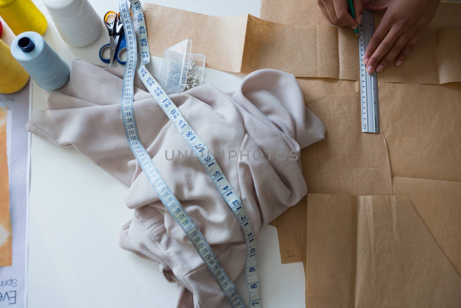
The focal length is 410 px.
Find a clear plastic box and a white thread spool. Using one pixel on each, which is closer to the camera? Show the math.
Clear plastic box: pixel (181, 68), depth ~ 67.2 cm
White thread spool: pixel (40, 60), depth ~ 60.5 cm
Comparison: 60.5 < 67.2
Closer: white thread spool
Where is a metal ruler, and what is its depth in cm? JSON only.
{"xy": [368, 78], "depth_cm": 68.9}
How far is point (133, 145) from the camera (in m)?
0.637
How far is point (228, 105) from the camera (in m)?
0.626
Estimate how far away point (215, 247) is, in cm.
59.9
